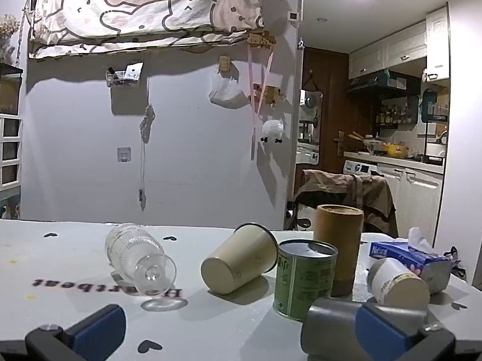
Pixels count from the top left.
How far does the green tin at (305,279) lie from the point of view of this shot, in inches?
15.7 inches
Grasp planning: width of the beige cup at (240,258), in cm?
6.7 centimeters
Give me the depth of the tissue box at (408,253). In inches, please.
19.5 inches
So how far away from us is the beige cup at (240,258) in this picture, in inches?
18.5 inches
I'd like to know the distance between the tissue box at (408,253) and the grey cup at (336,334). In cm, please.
25.5 centimeters
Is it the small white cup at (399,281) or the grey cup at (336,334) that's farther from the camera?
the small white cup
